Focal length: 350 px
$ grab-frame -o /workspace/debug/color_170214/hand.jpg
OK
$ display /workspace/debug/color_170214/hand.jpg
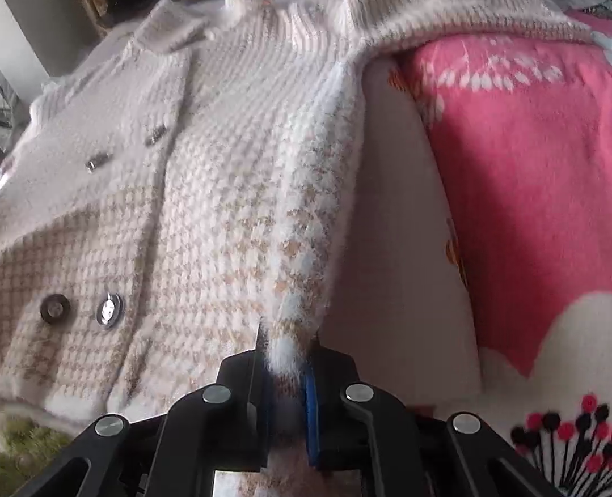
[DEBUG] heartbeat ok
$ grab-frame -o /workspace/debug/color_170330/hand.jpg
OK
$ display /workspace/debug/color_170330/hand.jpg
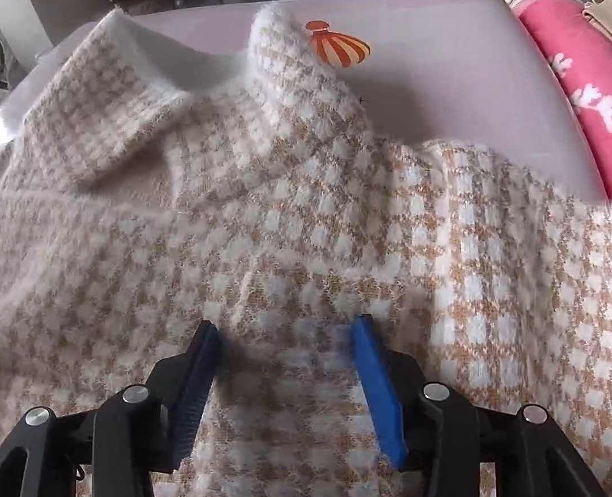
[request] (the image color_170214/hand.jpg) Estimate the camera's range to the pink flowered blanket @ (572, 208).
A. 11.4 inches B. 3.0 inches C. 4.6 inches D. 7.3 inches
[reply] D
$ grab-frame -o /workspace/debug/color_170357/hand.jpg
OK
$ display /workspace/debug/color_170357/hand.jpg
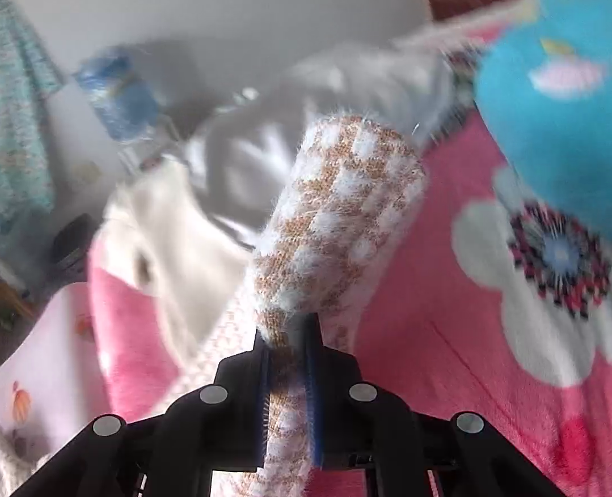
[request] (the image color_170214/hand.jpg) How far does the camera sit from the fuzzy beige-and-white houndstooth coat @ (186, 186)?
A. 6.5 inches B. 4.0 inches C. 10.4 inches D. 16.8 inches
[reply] C
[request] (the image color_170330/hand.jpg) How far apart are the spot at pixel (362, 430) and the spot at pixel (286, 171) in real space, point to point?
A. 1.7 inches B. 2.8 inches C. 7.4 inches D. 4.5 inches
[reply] D
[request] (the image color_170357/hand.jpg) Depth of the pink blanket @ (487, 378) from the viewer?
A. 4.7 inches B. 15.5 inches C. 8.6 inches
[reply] C
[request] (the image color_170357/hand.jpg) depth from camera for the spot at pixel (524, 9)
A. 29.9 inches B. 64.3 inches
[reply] A
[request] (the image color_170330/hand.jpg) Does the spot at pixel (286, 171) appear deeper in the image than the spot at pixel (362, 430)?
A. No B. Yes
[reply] B
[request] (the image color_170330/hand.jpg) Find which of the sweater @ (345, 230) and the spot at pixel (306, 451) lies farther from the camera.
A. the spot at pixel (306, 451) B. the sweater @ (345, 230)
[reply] B
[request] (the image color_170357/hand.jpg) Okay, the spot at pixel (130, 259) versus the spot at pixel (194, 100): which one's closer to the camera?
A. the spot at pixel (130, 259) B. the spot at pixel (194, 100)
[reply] A
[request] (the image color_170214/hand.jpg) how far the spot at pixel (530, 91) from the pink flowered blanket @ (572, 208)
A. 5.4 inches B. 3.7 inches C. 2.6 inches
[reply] A
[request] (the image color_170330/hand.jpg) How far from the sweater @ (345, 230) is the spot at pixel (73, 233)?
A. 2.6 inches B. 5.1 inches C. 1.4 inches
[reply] B
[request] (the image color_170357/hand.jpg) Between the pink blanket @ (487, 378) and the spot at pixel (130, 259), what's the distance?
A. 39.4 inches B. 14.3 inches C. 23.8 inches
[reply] B
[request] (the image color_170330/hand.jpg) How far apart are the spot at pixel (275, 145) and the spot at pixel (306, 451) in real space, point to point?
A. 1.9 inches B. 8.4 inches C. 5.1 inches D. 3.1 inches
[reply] C
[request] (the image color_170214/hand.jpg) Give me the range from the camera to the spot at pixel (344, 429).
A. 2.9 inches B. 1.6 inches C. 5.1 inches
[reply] A
